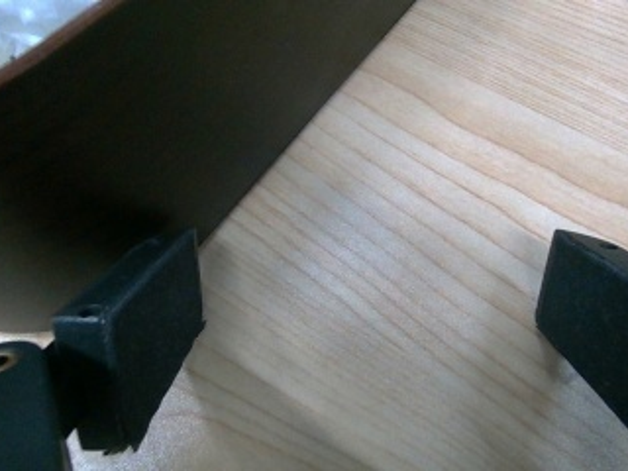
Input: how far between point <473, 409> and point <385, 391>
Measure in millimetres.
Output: ~19 mm
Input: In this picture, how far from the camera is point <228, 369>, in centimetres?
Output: ~9.6 cm
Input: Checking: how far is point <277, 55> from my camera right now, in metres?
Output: ~0.095 m
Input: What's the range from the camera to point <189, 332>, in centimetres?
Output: ~8.3 cm
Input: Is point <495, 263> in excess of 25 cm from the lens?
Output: nope
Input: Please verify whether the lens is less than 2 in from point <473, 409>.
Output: nope
